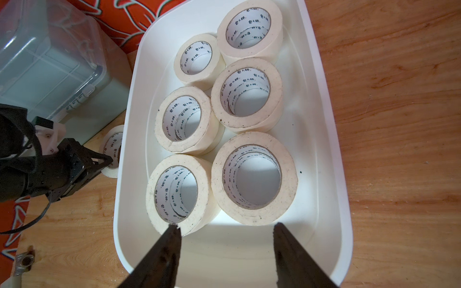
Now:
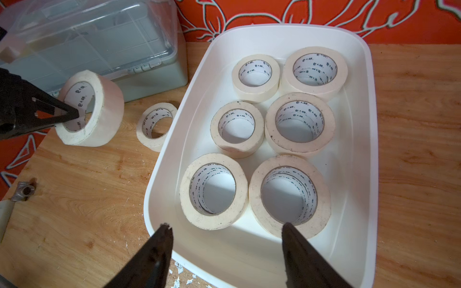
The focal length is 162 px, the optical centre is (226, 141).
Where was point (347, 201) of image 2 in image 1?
[318, 157]
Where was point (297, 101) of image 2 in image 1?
[238, 71]
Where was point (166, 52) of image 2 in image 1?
[95, 75]
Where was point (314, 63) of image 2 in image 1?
[249, 21]
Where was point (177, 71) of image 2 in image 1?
[121, 88]
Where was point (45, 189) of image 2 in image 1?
[43, 253]
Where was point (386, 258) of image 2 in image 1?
[378, 200]
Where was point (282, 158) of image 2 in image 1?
[236, 139]
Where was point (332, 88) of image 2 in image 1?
[269, 41]
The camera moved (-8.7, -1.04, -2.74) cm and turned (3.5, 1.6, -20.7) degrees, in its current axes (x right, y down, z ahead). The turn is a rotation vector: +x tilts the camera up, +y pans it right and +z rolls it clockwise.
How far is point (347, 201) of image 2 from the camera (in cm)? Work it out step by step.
In image 1: (318, 157)
Lens distortion: small
Without the rotation = (318, 157) rotated by (-3.5, -1.6, 20.7) degrees = (300, 197)
Parallax in x = 300 - 347 = -47 px
Pixels from centre = 300 - 226 = 74 px
Depth = (focal length * move right - pixels from centre * move ahead) / parallax = (162 * (-8.7) - 74 * (-2.74)) / (-47) = (-1409.4 - (-202.76)) / (-47) = -1206.64 / (-47) = 25.7 cm
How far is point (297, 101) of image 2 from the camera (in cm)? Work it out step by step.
In image 1: (238, 71)
Lens distortion: small, but non-square pixels can throw off triangulation
Depth ≈ 30.4 cm
